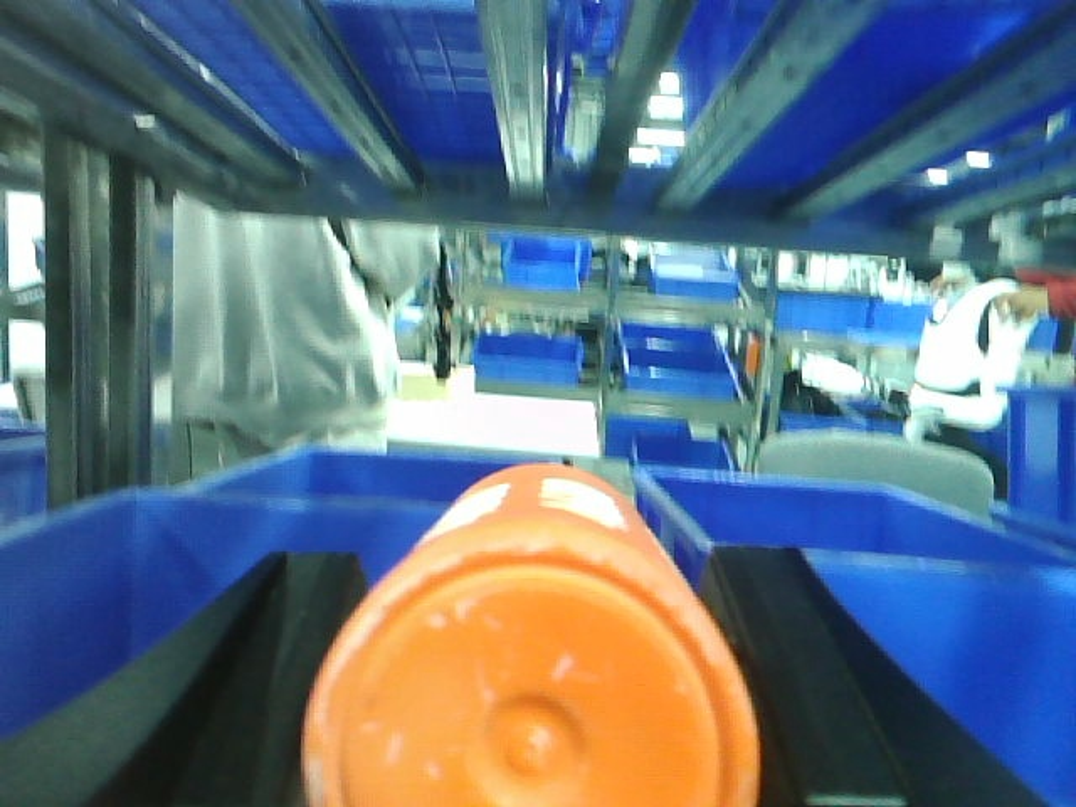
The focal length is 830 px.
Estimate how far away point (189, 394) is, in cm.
144.7
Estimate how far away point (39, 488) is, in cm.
87.8
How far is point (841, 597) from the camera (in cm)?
60.0
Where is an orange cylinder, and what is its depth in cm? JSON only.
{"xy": [530, 690], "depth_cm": 8.8}
